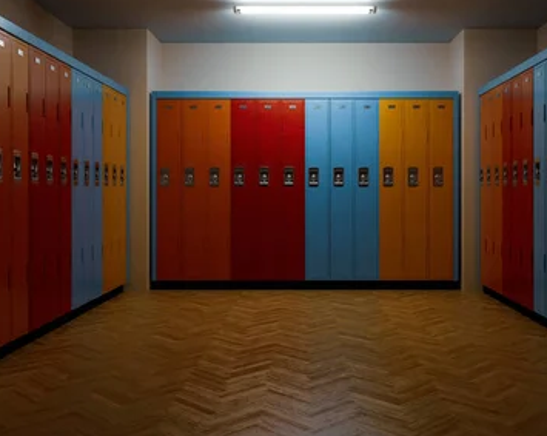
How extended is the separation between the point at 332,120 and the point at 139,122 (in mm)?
2346

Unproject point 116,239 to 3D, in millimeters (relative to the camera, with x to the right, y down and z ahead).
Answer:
(-1776, 238, 6474)

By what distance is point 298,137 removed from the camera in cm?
686

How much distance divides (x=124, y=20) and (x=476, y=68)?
420cm

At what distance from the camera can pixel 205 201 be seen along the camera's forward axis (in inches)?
273

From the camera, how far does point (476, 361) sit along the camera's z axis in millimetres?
3704

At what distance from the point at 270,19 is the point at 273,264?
2.89m

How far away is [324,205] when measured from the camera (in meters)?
6.85

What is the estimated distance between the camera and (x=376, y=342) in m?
4.22

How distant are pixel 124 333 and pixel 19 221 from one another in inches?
48.2

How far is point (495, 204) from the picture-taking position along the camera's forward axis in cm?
599

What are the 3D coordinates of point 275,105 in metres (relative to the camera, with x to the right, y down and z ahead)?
(0.02, -1.39, 6.85)

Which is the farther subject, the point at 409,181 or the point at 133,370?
the point at 409,181

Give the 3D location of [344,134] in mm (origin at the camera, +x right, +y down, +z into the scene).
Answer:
(874, -1025, 6791)

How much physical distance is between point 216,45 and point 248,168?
1.74 metres

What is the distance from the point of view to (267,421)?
274 centimetres

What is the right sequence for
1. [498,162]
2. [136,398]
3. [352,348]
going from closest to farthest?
1. [136,398]
2. [352,348]
3. [498,162]

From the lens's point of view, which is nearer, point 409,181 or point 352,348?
point 352,348

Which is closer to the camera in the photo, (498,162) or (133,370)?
(133,370)

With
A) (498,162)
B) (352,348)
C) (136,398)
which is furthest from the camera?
(498,162)

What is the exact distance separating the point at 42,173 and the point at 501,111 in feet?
14.6

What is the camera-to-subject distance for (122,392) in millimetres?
3242

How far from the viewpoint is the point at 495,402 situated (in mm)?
2938
